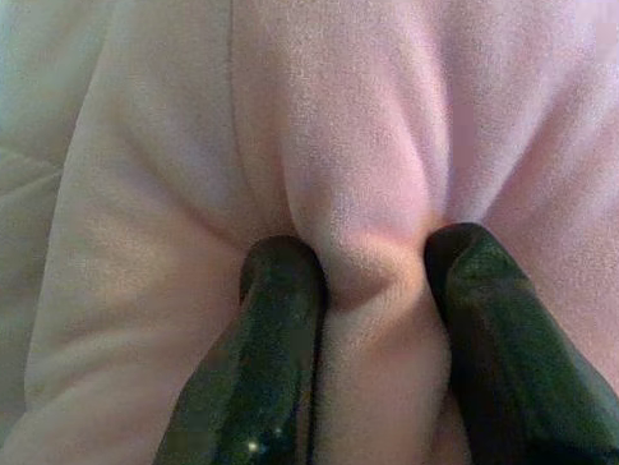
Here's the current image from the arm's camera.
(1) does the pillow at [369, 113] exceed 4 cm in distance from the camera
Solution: yep
